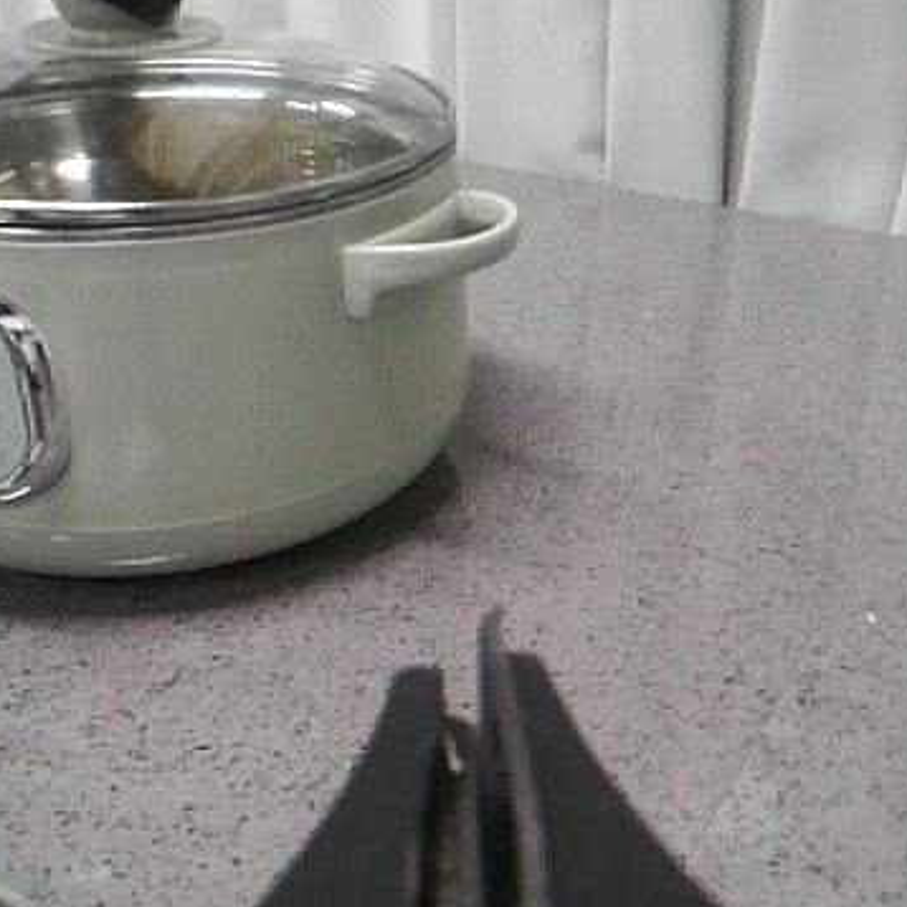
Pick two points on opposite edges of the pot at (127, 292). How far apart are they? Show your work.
Physical size ~ 18.4 cm
Edges: (135, 33), (169, 569)
Size in the image = sqrt((169 - 135)**2 + (569 - 33)**2) = 537 px
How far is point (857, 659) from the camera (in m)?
0.40
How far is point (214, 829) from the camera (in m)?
0.34
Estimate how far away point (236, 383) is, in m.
0.39
